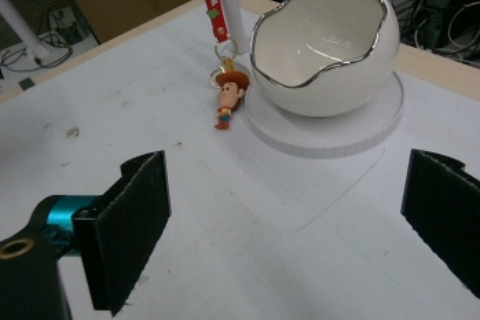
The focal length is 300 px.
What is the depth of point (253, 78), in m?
0.358
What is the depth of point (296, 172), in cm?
27.5
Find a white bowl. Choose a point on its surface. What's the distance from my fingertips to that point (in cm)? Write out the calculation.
Where the fingertips would meet: pixel (277, 172), depth ≈ 11.2 cm
White bowl: pixel (323, 41), depth ≈ 31.6 cm
Forward = object depth - fingertip depth = 31.6 - 11.2 = 20.4 cm
Right of the fingertips ≈ 6.5 cm
Down from the fingertips ≈ -12.6 cm
Distance = √(forward² + right² + down²) = √(20.4² + 6.5² + (-12.6)²) = 24.8 cm
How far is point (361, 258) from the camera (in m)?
0.215
